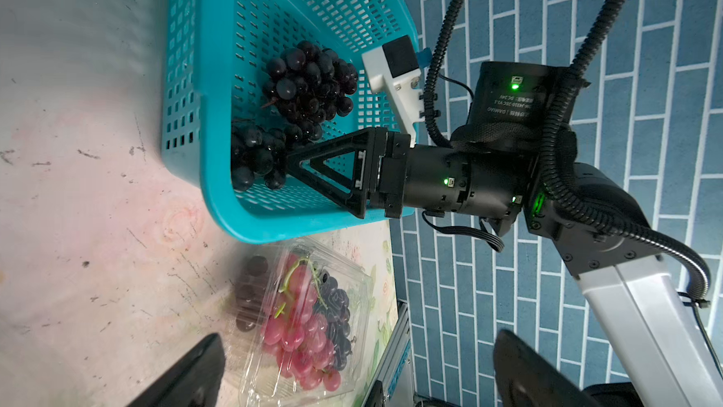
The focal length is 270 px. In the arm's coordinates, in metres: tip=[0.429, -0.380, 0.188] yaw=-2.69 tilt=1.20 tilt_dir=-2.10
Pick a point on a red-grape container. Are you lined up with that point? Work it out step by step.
Red-grape container: pixel (300, 300)
Spot straight below the gripper: (108, 276)
Gap right in the picture ≈ 0.107 m
Gap up in the picture ≈ -0.036 m
Picture right, in the arm's axes = (cos(yaw), sin(yaw)) = (cos(-2.69), sin(-2.69)) = (-0.900, -0.436)
Picture up, in the arm's axes = (-sin(yaw), cos(yaw)) = (0.436, -0.900)
Move = gap right × picture right + gap up × picture up = 0.107 × (-0.900, -0.436) + (-0.036) × (0.436, -0.900) = (-0.112, -0.014) m
Target = tip + move = (0.429, -0.380) + (-0.112, -0.014) = (0.317, -0.394) m
Length of the move = √((-0.112)² + (-0.014)²) = 0.113 m
Lined up (within 0.02 m)? 0.113 ≥ 0.02, so no
